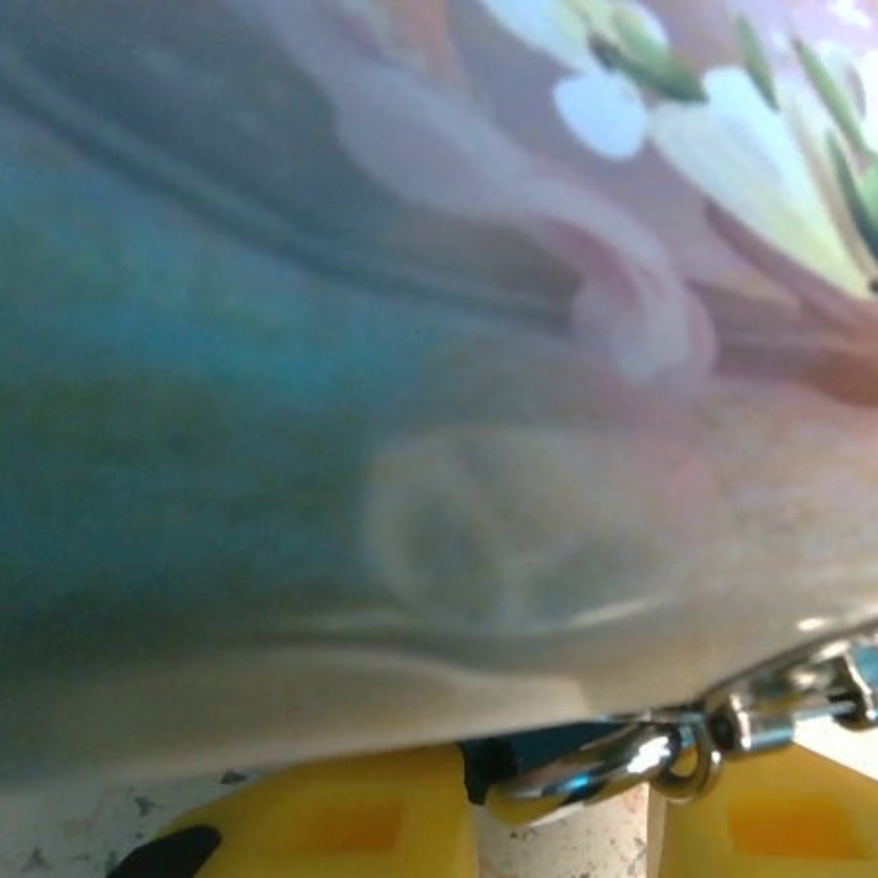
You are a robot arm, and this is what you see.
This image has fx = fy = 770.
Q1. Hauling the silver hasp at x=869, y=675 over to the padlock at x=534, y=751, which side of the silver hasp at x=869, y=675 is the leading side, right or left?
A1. Left.

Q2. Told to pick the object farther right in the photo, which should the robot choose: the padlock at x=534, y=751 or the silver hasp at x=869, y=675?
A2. The silver hasp.

